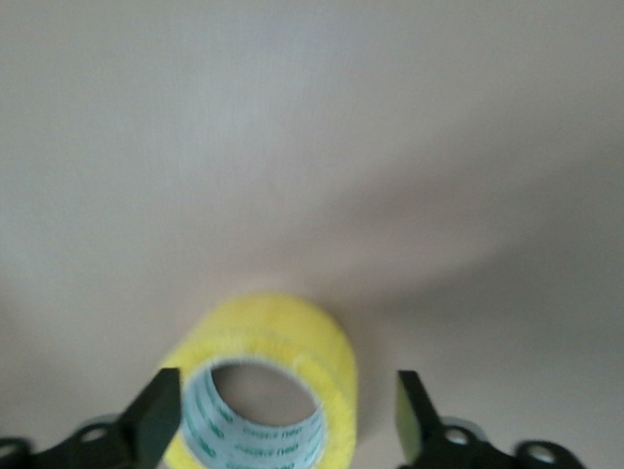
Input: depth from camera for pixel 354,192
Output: 23.2 cm
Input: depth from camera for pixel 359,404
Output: 26.2 cm
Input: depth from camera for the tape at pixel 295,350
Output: 19.6 cm
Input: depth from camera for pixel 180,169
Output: 24.4 cm
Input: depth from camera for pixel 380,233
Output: 23.5 cm
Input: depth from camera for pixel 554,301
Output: 22.8 cm
